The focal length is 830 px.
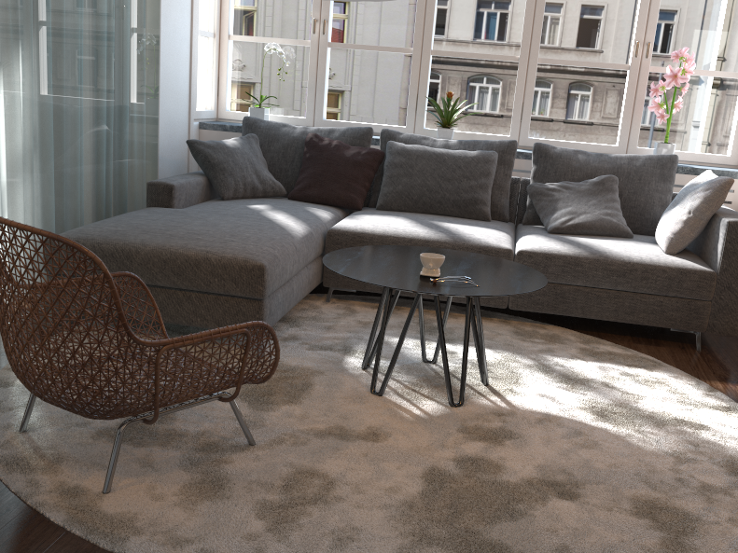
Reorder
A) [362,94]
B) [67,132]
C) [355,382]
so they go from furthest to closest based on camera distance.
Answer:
1. [362,94]
2. [67,132]
3. [355,382]

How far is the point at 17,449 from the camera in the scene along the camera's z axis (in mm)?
2377

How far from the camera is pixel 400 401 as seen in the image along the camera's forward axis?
2.99m

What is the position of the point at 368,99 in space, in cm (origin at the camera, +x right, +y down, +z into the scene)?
(-7, -1300, 6120)

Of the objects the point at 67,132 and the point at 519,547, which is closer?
the point at 519,547

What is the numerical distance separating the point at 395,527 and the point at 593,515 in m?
0.58

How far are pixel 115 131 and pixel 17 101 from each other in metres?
0.88

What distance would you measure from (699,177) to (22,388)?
3.38 m

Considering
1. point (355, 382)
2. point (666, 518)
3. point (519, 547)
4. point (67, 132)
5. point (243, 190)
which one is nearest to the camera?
point (519, 547)

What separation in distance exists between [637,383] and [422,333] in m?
0.92

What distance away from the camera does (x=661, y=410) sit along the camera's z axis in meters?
3.12

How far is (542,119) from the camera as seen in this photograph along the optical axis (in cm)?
5768

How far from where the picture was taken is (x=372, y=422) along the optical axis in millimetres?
2778

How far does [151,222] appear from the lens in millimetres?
3760

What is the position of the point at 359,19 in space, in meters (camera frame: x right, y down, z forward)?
(-0.68, -18.61, 60.54)

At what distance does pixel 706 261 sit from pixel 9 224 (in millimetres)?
3312

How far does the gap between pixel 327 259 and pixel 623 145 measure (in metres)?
2.96

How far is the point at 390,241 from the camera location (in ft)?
13.7

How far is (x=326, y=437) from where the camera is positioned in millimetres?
2634

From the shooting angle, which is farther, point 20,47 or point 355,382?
point 20,47

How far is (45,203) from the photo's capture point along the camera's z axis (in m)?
3.76

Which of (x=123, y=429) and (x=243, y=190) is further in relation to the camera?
(x=243, y=190)

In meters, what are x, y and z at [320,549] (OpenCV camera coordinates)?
(-0.12, 0.67, 1.99)
